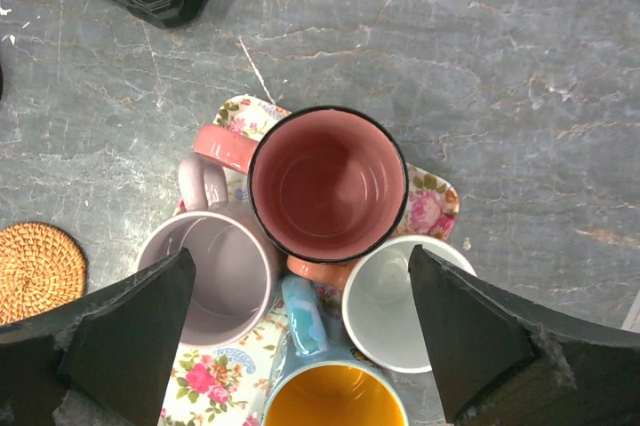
* **the floral tray at pixel 219,382 along-axis offset from fingertips:** 1.6 cm
* **estimated depth of the blue cup at pixel 329,390:** 31.6 cm
* **depth of the pink cup at pixel 324,166:** 31.9 cm
